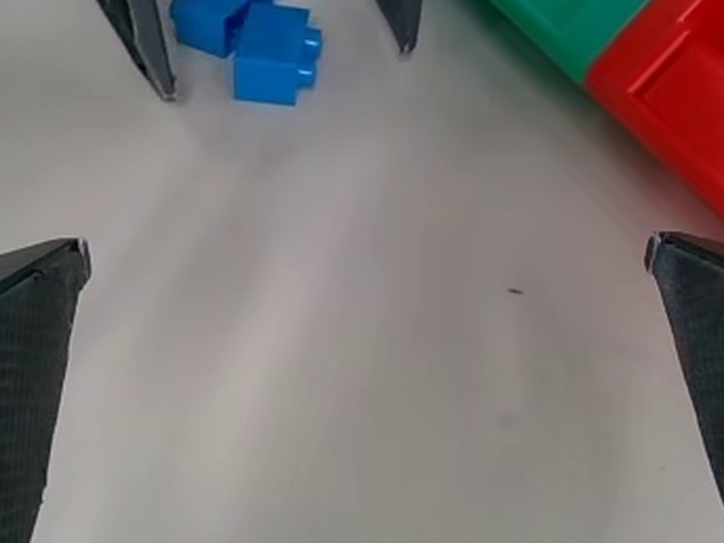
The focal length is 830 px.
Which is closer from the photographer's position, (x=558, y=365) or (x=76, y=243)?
(x=76, y=243)

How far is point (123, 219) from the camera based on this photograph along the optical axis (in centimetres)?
21.5

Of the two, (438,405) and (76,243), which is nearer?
(76,243)

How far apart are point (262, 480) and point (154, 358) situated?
3.8 cm

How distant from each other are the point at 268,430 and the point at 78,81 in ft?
0.427

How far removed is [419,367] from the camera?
196 mm

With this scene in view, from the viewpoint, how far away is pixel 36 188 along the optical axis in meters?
0.218

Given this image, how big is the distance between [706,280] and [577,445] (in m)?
0.102

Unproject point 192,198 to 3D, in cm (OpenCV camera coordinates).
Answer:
(-4.6, -2.0, 22.2)

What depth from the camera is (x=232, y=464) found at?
0.176 meters

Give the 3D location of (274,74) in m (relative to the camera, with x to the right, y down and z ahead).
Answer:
(-0.026, -0.058, 0.239)

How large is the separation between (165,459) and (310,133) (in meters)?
0.107

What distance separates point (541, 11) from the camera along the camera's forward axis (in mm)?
235

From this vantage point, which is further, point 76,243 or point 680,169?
point 680,169

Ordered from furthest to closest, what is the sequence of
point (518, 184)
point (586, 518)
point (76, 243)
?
point (518, 184)
point (586, 518)
point (76, 243)

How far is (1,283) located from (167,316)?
12.0cm

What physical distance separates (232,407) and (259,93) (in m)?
0.102

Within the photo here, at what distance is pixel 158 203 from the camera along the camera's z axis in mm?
220

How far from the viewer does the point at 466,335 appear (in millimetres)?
203

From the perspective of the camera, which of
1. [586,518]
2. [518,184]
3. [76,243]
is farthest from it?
[518,184]

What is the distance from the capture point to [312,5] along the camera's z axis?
10.96 inches

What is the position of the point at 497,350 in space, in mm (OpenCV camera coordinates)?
(32, 18, 201)

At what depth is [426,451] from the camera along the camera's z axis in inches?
7.21
